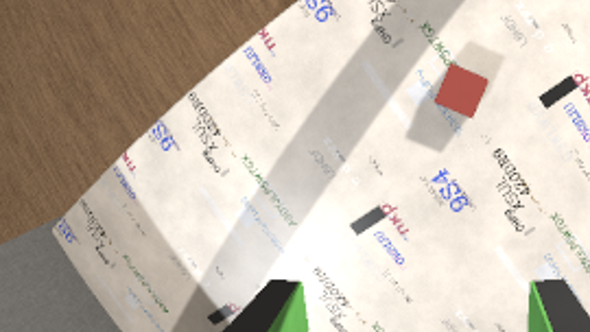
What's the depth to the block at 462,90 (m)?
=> The depth is 0.369 meters.
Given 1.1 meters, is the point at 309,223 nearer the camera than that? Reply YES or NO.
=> YES
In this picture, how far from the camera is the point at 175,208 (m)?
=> Somewhere near 0.521 meters.
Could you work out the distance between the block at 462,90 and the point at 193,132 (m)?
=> The distance is about 0.268 meters.
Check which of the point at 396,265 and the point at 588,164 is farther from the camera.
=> The point at 396,265 is more distant.
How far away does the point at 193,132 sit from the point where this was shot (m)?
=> I'd say 0.493 meters.
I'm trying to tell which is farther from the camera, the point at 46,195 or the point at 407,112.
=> That would be the point at 46,195.
